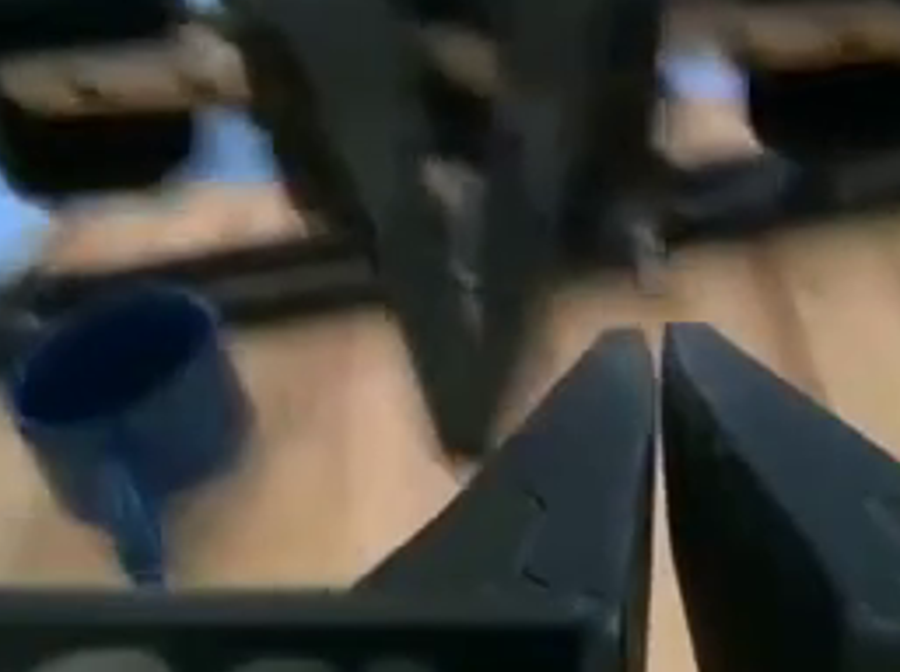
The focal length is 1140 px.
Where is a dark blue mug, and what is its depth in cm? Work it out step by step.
Pixel: (152, 432)
Opposite edges: (58, 499), (223, 348)
Span in the image = √((223 - 58)² + (499 - 348)²) = 224 px
Actual span ≈ 10.1 cm
Depth = focal length · actual span / span in the image = 1140 · 10.1 / 224 = 51.4 cm
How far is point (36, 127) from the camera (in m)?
0.217
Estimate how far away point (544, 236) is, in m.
0.172
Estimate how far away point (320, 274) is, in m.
0.716
